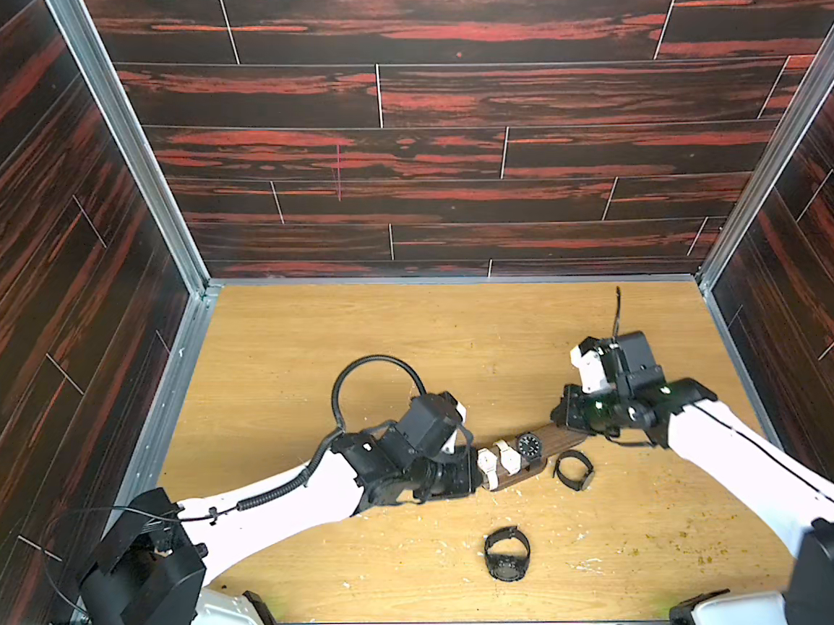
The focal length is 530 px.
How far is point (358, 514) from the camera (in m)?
0.577
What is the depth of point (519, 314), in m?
1.170
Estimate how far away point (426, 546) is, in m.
0.858
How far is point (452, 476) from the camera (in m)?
0.705
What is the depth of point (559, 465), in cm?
93.2
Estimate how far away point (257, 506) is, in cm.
48.3
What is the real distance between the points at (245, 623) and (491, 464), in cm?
41.1
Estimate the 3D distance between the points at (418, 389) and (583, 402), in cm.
24.0
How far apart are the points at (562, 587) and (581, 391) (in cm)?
31.1
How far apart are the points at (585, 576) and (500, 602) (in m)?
0.142
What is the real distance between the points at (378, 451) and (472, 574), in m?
0.351
